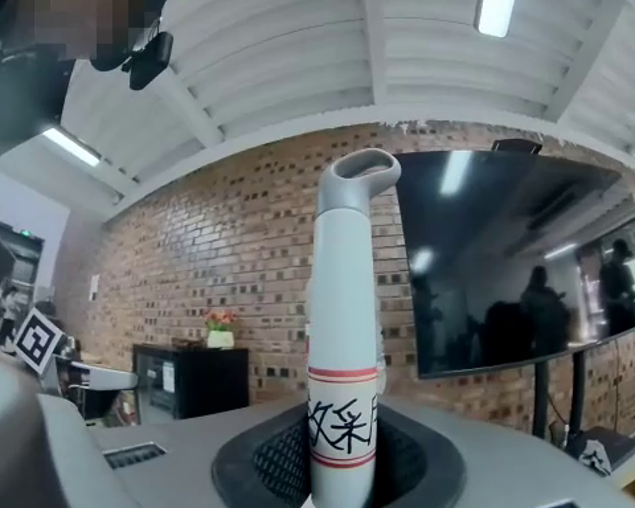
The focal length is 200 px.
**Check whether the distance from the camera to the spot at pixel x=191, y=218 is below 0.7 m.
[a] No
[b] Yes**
[a]

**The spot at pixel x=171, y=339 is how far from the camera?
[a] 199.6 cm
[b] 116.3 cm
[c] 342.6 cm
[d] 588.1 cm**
[b]

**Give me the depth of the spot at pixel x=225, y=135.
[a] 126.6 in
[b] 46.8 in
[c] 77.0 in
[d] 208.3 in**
[c]

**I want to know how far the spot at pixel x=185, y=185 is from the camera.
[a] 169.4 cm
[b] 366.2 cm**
[a]

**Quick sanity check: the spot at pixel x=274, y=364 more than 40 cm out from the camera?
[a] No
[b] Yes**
[b]

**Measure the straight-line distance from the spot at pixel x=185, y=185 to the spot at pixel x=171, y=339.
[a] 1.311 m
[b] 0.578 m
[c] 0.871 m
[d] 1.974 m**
[a]

